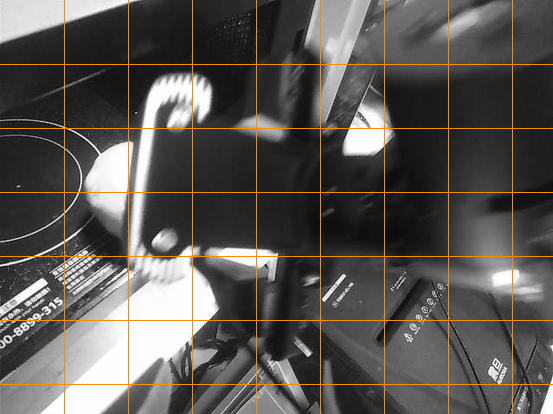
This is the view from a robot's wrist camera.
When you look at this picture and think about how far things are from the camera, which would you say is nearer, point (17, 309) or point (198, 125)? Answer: In the depth comparison of point (17, 309) and point (198, 125), the closer one is point (198, 125).
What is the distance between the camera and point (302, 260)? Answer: In camera coordinates, point (302, 260) has a depth of 197 mm.
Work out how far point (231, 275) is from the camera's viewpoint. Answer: The distance from the camera to point (231, 275) is 204 mm.
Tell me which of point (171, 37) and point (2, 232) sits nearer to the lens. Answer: Of point (2, 232) and point (171, 37), the one nearer the lens is point (171, 37).
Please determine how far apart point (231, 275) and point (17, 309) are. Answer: Between point (231, 275) and point (17, 309), the distance is 183 mm.
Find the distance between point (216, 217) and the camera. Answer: The distance between the lens and point (216, 217) is 146 mm.
